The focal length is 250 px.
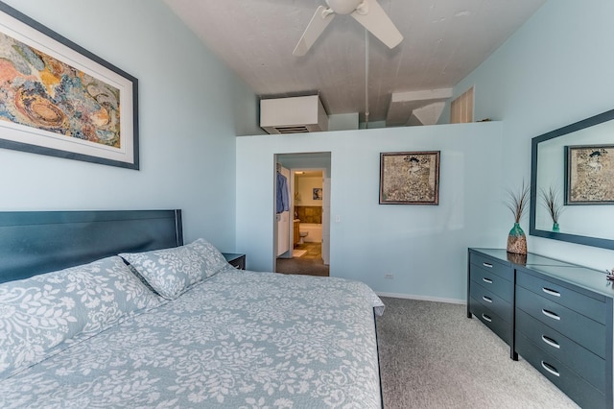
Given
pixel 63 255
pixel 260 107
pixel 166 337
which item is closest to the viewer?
pixel 166 337

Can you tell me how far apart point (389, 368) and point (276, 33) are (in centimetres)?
324

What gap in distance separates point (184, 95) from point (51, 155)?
140 cm

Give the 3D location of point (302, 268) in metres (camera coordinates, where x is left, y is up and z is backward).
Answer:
(0.08, -1.23, -4.83)

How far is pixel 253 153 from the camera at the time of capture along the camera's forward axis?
371 cm

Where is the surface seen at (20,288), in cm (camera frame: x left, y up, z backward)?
(122, -36, -107)

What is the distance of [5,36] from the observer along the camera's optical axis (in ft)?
4.18

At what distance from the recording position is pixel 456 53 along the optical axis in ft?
9.61

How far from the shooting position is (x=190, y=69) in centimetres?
265

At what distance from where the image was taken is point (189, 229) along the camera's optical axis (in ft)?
8.78

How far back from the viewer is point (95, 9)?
172cm

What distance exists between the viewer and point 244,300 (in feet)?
5.17

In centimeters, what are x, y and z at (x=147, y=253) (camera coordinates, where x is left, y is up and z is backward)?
(110, -34, -172)

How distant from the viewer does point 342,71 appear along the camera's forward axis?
338 cm

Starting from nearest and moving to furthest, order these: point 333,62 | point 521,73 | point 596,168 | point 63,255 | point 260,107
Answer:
point 63,255
point 596,168
point 521,73
point 333,62
point 260,107

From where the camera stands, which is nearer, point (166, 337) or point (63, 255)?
point (166, 337)

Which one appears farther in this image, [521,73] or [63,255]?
[521,73]

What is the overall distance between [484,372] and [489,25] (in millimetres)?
3091

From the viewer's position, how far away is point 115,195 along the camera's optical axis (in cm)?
187

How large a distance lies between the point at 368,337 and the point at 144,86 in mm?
2495

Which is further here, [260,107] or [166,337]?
[260,107]

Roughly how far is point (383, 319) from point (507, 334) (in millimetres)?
1039

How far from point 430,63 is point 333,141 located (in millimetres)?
1515
